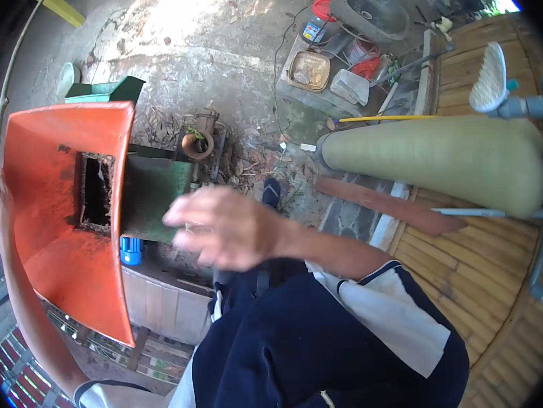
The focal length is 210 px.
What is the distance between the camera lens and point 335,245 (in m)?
0.333

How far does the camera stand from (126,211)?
39.7 cm

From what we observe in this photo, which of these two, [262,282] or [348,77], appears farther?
[348,77]

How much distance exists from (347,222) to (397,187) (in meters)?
0.444

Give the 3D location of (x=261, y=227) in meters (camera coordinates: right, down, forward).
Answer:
(-0.013, 0.029, 0.256)

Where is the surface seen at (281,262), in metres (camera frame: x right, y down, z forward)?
(0.024, 0.136, 0.473)

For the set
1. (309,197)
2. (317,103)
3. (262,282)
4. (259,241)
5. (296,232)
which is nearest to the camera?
(259,241)

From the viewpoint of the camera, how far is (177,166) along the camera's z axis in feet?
1.409

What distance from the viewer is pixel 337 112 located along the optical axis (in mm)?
1247

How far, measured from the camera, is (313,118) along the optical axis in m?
1.364

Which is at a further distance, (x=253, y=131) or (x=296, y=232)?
(x=253, y=131)

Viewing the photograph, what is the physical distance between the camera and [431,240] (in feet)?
2.004

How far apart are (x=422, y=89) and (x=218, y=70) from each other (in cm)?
127.8

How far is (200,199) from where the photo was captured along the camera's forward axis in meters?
0.232

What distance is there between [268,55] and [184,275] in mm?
1733

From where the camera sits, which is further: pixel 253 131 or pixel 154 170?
pixel 253 131

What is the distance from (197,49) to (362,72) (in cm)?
117.8

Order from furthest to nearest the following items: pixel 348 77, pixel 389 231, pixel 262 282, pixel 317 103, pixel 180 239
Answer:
pixel 317 103 → pixel 348 77 → pixel 389 231 → pixel 262 282 → pixel 180 239

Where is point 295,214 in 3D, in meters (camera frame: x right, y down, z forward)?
(0.175, 0.078, 1.491)

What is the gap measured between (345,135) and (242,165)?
67.4cm

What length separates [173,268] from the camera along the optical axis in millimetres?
1369

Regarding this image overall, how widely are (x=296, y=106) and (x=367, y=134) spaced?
75.7 cm

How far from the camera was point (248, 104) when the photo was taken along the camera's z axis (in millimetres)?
1284
